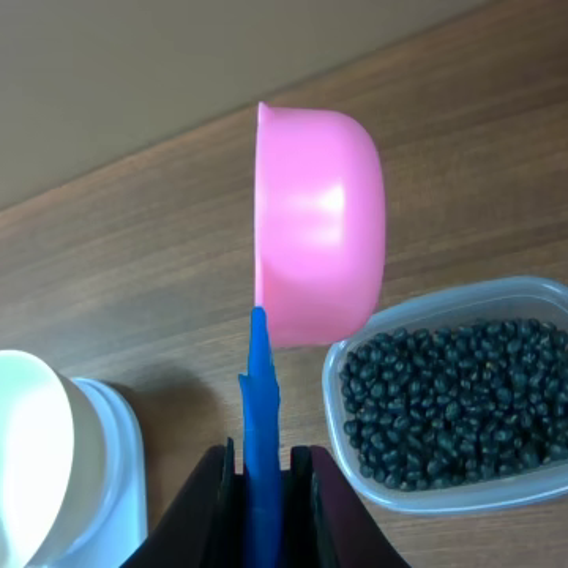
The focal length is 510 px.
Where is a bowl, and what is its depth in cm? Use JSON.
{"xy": [521, 297], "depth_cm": 30.1}
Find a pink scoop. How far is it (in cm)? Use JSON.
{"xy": [322, 261], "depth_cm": 14.0}
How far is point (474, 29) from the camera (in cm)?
46.9
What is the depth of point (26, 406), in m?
0.428
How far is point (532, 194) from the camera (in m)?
0.390
